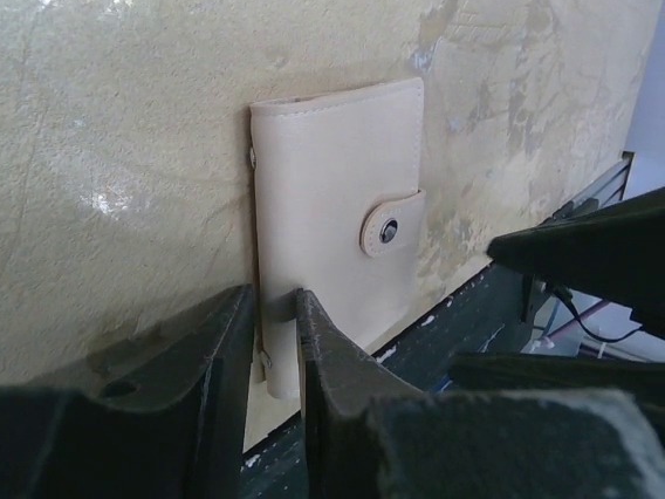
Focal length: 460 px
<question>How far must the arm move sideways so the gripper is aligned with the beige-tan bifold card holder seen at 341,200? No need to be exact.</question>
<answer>That's 1 inch right.</answer>
